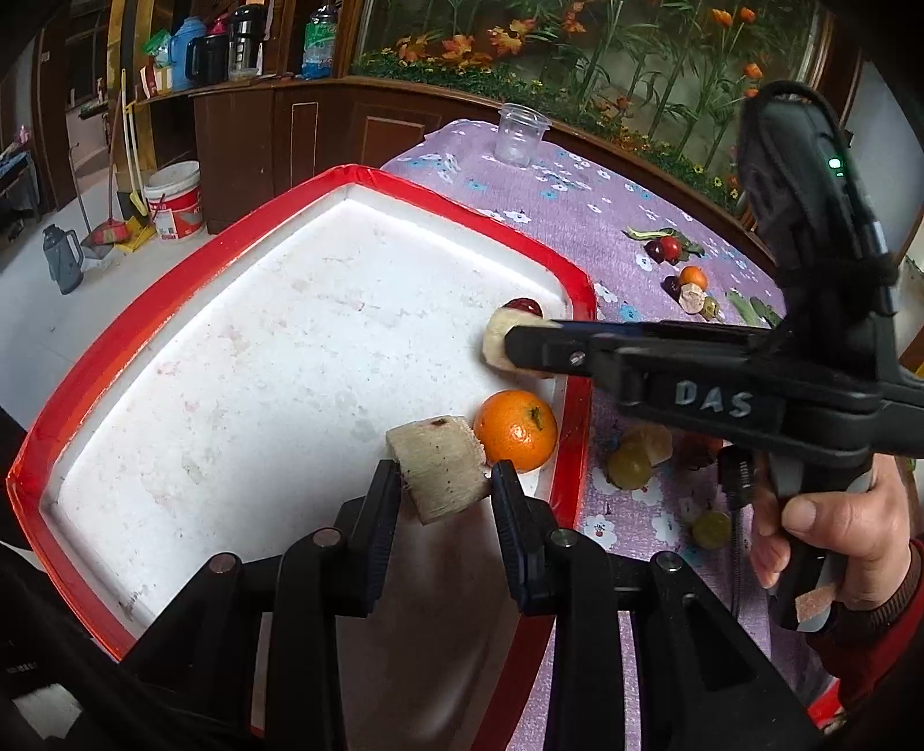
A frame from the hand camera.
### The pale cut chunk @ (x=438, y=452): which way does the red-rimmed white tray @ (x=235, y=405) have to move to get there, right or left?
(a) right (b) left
a

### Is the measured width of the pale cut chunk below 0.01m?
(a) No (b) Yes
a

